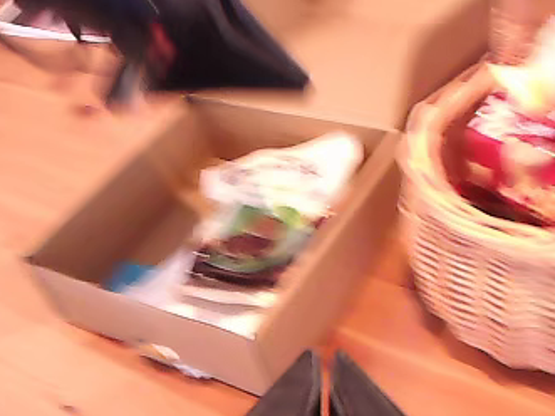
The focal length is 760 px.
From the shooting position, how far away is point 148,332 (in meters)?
0.493

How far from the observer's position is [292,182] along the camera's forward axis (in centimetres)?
54.7

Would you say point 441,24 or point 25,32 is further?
point 25,32

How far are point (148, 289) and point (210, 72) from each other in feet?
0.770

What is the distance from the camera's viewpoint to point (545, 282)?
367mm

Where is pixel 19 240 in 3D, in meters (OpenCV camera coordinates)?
(-0.215, 0.027, 0.646)

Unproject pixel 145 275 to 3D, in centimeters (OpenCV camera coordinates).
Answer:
(-9.9, 5.1, 57.3)

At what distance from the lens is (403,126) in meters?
0.543

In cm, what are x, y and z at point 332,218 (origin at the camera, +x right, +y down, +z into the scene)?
(3.9, 0.8, 53.2)

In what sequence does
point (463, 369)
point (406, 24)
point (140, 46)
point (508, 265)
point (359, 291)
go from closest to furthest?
1. point (140, 46)
2. point (508, 265)
3. point (463, 369)
4. point (359, 291)
5. point (406, 24)

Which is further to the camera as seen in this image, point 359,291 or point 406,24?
point 406,24

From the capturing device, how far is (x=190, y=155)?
64.1 centimetres

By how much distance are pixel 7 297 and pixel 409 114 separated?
0.337 meters

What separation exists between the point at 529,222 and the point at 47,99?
0.557 m

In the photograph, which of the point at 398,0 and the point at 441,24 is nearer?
the point at 441,24

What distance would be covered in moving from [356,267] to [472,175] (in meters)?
0.108

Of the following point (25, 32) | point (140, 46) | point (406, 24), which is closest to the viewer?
point (140, 46)

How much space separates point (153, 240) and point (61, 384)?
136 mm

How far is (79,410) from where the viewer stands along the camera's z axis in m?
0.499

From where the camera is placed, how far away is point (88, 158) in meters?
0.713

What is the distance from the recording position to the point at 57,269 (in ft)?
1.791

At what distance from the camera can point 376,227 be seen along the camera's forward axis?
525 millimetres

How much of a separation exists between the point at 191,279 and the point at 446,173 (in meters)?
0.204
